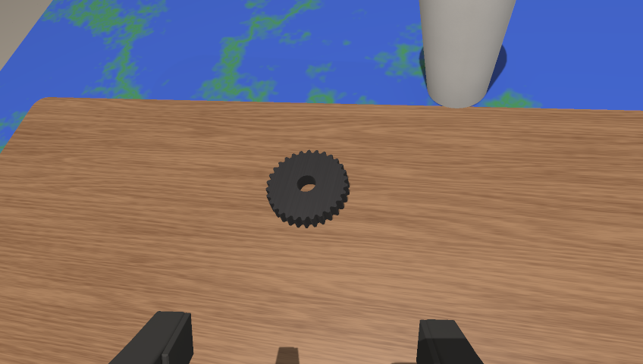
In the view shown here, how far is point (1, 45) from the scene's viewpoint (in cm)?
222.9

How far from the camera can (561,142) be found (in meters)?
0.317

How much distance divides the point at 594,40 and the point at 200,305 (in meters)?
0.358

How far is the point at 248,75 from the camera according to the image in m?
0.409

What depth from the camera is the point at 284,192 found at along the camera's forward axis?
1.046ft

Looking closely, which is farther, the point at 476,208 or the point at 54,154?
the point at 54,154

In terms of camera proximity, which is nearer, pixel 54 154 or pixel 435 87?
pixel 435 87

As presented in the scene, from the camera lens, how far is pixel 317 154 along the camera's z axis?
332mm

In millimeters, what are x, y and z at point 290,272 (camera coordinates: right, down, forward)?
(-20, 59, 298)

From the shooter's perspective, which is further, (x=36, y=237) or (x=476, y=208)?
(x=36, y=237)

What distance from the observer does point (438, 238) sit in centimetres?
29.4

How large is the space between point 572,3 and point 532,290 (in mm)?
265

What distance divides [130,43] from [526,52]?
14.72 inches

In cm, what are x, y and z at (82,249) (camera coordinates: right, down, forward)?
(-17.4, 5.0, 33.5)

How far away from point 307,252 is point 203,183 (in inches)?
4.08

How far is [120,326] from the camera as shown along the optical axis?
29.7cm

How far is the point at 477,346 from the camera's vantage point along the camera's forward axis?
0.835 ft

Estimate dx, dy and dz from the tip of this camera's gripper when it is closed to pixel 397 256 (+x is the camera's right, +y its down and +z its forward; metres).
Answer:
(0.054, 0.000, 0.152)

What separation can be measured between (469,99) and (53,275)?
328 mm

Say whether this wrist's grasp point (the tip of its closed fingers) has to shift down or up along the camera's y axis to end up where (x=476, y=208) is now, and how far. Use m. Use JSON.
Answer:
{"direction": "up", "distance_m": 0.030}

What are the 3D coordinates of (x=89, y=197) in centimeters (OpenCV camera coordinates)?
(-18.3, 1.2, 36.1)

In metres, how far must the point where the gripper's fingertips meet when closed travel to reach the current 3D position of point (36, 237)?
0.298

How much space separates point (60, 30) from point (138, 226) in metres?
0.297

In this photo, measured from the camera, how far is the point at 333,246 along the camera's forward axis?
0.992ft

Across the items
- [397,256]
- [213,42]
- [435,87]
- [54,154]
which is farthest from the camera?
[213,42]

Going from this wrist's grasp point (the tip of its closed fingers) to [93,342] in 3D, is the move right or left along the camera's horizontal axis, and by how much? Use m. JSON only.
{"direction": "left", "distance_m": 0.141}

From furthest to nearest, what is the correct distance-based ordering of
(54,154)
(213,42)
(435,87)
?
(213,42)
(54,154)
(435,87)
